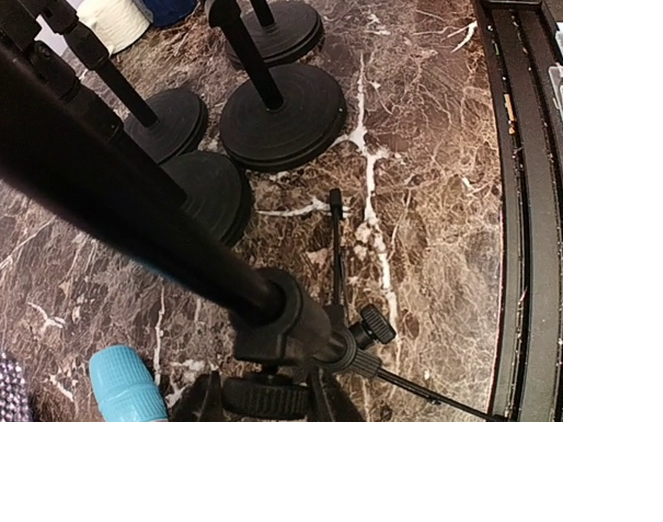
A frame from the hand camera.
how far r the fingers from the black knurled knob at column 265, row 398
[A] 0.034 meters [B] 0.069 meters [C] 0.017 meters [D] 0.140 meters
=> C
